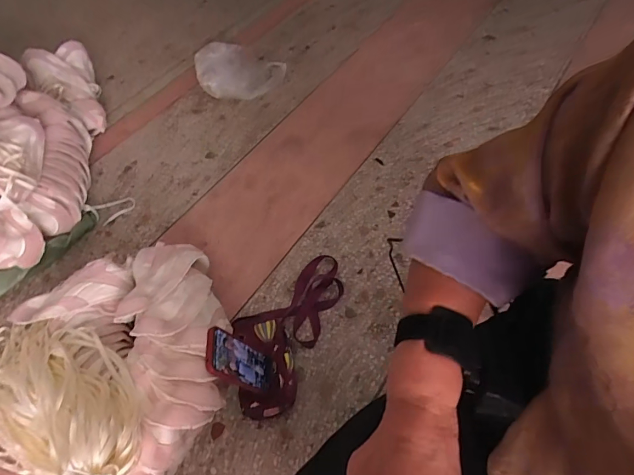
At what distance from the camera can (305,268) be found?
2.956ft

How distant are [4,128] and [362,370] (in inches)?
35.62

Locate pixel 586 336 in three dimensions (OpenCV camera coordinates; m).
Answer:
(0.144, 0.053, 0.226)

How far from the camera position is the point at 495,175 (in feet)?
1.01

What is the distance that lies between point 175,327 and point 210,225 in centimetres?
36.2

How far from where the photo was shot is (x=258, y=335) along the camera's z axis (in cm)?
81.0

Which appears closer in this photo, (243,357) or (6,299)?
(243,357)

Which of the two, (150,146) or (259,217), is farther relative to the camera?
(150,146)

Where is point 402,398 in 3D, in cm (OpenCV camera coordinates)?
(6.1, 11.6, 29.7)

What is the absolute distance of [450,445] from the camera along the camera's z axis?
277 mm

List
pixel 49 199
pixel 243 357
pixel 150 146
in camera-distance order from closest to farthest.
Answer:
pixel 243 357
pixel 49 199
pixel 150 146

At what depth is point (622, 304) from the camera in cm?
20.4

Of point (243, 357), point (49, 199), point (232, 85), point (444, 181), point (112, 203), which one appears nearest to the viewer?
point (444, 181)

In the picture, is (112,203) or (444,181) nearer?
(444,181)

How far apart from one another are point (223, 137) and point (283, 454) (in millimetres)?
855

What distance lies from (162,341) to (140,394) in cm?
8.5

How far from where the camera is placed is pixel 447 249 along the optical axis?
0.32 m

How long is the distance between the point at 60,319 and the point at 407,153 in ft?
3.00

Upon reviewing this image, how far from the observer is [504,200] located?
0.30 metres

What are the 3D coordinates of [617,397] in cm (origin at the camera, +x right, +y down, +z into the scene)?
(15.6, 8.3, 22.1)

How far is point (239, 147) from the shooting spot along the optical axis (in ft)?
3.78

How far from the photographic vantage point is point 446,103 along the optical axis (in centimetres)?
121.9

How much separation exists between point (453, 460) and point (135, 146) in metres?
1.14
